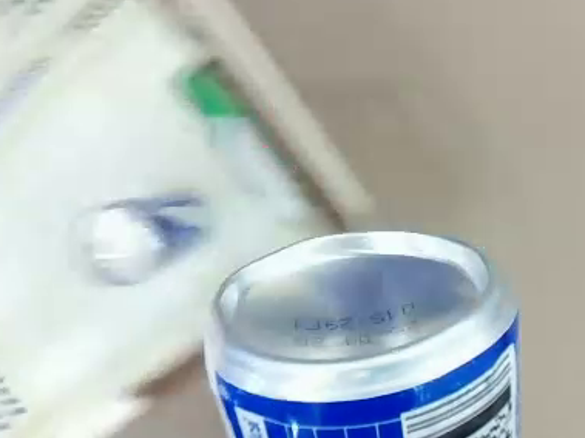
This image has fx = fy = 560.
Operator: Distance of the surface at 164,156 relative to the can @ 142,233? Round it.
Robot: 7 centimetres
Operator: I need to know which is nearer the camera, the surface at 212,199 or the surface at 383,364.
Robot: the surface at 383,364
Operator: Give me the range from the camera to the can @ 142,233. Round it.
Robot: 46 centimetres
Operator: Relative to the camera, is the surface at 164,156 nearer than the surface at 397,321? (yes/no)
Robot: no
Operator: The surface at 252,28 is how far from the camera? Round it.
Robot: 43 centimetres
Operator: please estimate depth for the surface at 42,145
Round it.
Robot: 46 centimetres
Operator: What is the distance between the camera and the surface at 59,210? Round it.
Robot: 47 centimetres
